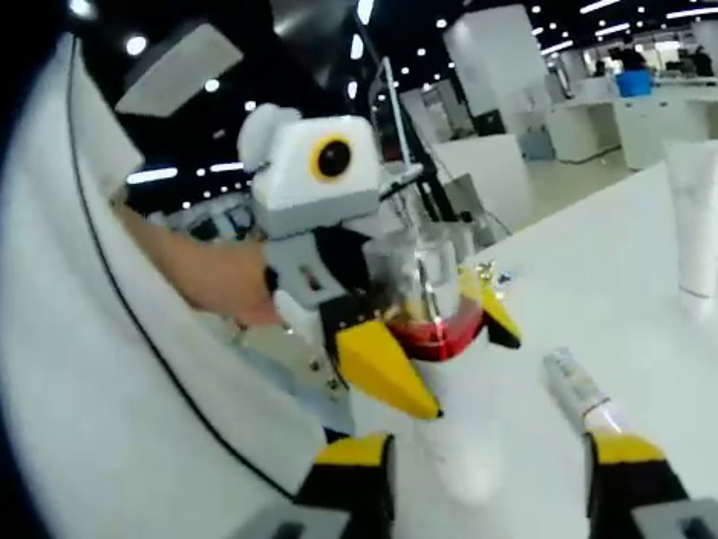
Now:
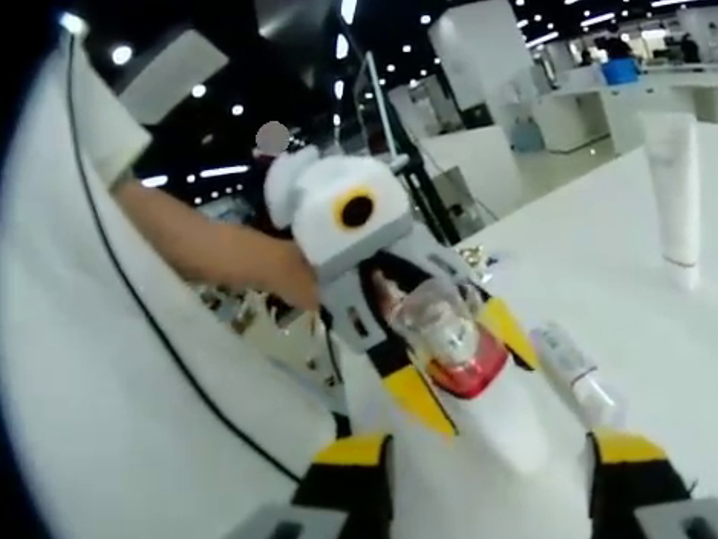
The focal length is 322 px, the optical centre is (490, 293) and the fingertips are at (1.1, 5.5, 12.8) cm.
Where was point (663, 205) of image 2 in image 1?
[683, 236]
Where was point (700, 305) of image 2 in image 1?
[712, 335]
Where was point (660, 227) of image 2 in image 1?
[678, 257]
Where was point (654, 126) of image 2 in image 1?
[679, 156]
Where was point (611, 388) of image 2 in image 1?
[622, 419]
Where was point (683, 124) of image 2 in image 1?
[709, 157]
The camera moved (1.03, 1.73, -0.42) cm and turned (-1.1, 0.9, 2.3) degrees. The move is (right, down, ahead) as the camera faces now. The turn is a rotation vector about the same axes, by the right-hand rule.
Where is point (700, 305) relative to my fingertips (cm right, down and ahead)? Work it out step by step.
Same point in image 1: (712, 335)
Lens distortion: too large to triangulate
Estimated depth: about 27.7 cm
Right of the camera: about 21.4 cm
Down from the camera: about 1.2 cm
From the fingertips = (right, down, depth) - fingertips = (21.4, 1.2, 27.7) - (1.1, 5.5, 12.8) = (20.3, -4.3, 14.9) cm
Between the fingers? no
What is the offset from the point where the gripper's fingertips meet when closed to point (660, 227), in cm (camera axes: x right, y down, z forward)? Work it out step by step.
Same point in image 1: (678, 257)
Lens distortion: too large to triangulate
Estimated depth: about 29.7 cm
Right of the camera: about 17.7 cm
Down from the camera: about -6.9 cm
From the fingertips = (right, down, depth) - fingertips = (17.7, -6.9, 29.7) - (1.1, 5.5, 12.8) = (16.6, -12.4, 16.9) cm
Between the fingers? no
